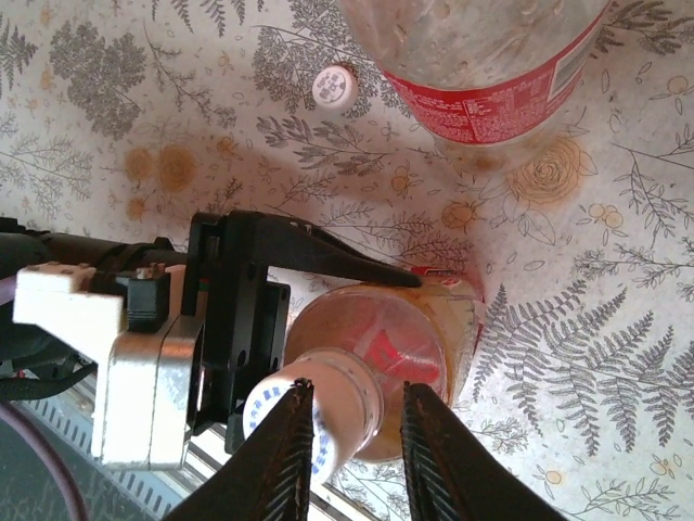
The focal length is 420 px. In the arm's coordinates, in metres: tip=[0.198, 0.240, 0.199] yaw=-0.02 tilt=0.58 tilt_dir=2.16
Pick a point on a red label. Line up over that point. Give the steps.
Red label: pixel (495, 114)
Spot straight below the gripper: (415, 351)
Offset right in the image ≈ 0.029 m
Offset up in the image ≈ 0.077 m
Image right, in the arm's axes = (cos(yaw), sin(yaw)) = (cos(-0.02), sin(-0.02)) = (1.000, -0.020)
Image up, in the arm's axes = (-sin(yaw), cos(yaw)) = (0.020, 1.000)
Move = offset right × image right + offset up × image up = 0.029 × (1.000, -0.020) + 0.077 × (0.020, 1.000) = (0.031, 0.076) m
Target = tip + move = (0.198, 0.240) + (0.031, 0.076) = (0.229, 0.316) m
Length of the move = √(0.031² + 0.076²) = 0.082 m
Lined up before the move (within 0.02 m)? 0.082 ≥ 0.02, so no
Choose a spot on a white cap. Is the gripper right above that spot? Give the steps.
White cap: pixel (336, 89)
Spot straight below the gripper: (415, 351)
Offset right in the image ≈ -0.074 m
Offset up in the image ≈ 0.150 m
Image right, in the arm's axes = (cos(yaw), sin(yaw)) = (cos(-0.02), sin(-0.02)) = (1.000, -0.020)
Image up, in the arm's axes = (-sin(yaw), cos(yaw)) = (0.020, 1.000)
Move = offset right × image right + offset up × image up = -0.074 × (1.000, -0.020) + 0.150 × (0.020, 1.000) = (-0.071, 0.151) m
Target = tip + move = (0.198, 0.240) + (-0.071, 0.151) = (0.127, 0.391) m
Length of the move = √((-0.071)² + 0.151²) = 0.167 m
Lined up (within 0.02 m)? 0.167 ≥ 0.02, so no
